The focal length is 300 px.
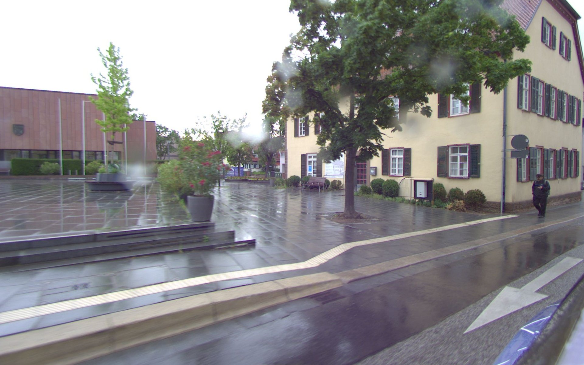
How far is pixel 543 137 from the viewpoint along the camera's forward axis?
48.4 feet

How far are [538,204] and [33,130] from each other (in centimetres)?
4582

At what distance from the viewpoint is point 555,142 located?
15.7 m

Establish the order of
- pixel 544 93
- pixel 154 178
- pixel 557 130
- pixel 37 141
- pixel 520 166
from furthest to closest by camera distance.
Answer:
1. pixel 37 141
2. pixel 557 130
3. pixel 544 93
4. pixel 520 166
5. pixel 154 178

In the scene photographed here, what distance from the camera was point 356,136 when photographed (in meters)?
8.09

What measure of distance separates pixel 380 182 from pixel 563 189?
994 centimetres

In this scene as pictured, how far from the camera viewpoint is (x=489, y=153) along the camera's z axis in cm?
1352

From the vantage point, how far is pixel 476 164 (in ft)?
45.6

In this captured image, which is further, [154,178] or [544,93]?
[544,93]

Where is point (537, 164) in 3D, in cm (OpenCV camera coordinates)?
(1165, -66, 1413)

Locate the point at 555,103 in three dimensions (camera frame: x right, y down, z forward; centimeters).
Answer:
(1406, -382, 1588)

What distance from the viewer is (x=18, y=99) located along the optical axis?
34.1 meters

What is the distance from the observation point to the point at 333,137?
888 cm

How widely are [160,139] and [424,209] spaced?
63.3 m

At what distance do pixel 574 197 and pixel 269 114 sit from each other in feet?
64.4

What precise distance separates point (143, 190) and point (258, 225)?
9.40 m

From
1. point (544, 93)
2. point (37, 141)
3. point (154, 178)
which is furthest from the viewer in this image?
point (37, 141)

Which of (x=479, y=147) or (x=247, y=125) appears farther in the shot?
(x=247, y=125)

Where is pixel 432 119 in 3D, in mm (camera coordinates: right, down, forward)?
(7485, -2958, 15600)

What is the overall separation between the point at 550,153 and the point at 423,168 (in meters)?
5.88

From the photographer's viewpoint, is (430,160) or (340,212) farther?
(430,160)

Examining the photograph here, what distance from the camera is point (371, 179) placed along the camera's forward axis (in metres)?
19.0

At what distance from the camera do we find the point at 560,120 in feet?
53.2
